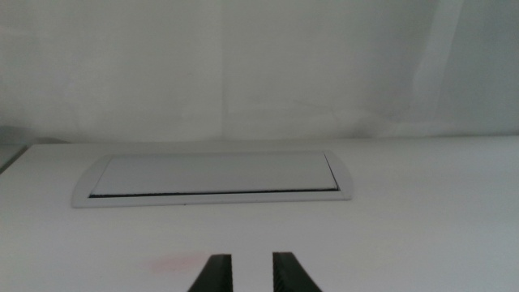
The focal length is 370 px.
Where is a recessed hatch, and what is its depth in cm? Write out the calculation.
Location: (258, 177)
Edges: (79, 181), (344, 173)
Span in the image = sqrt((344 - 79)^2 + (181 - 173)^2) = 265 px
Real span ≈ 33.6 cm
Distance from the camera = focal length * real span / span in the image = 370 * 33.6 / 265 = 46.9 cm
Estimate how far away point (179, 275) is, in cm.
33.0
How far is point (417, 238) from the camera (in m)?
0.378
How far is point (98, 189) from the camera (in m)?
0.443
